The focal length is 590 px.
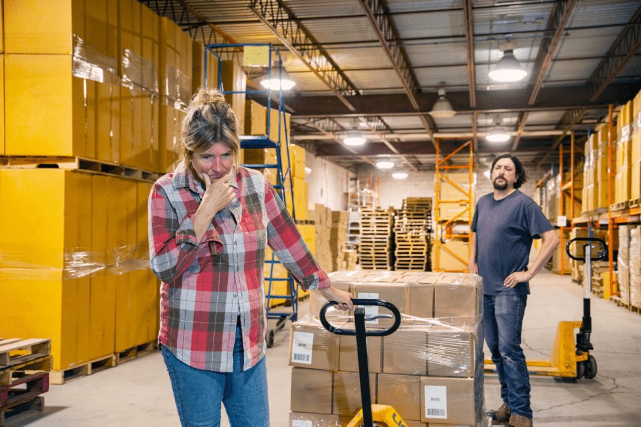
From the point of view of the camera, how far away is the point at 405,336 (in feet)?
10.5

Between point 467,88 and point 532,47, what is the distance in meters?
3.40

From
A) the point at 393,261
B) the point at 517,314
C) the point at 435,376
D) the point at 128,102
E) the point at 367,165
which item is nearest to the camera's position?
the point at 435,376

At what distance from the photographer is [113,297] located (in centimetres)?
613

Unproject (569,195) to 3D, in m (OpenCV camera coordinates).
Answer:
(8.70, -0.61, 20.48)

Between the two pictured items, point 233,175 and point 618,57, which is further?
point 618,57

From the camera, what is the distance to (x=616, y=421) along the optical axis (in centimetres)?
457

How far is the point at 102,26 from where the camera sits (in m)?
5.93

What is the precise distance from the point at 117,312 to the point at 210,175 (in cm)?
474

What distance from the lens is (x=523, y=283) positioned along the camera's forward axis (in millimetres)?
4160

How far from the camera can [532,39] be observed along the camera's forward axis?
1159 cm

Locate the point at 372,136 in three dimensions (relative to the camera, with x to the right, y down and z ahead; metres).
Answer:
(1.96, -2.92, 22.23)

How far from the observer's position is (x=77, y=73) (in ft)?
18.1

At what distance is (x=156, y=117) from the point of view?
23.1 feet

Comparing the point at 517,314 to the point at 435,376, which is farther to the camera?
the point at 517,314

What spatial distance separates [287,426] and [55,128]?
343 cm

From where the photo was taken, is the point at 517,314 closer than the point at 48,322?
Yes

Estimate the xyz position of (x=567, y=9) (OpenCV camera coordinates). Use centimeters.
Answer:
(369, -305, 874)

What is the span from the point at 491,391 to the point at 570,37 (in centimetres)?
873

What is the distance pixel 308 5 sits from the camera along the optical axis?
396 inches

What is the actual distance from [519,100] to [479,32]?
3588 mm

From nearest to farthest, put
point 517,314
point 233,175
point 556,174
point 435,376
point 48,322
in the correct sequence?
point 233,175 → point 435,376 → point 517,314 → point 48,322 → point 556,174

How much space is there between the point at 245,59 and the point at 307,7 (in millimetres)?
3935
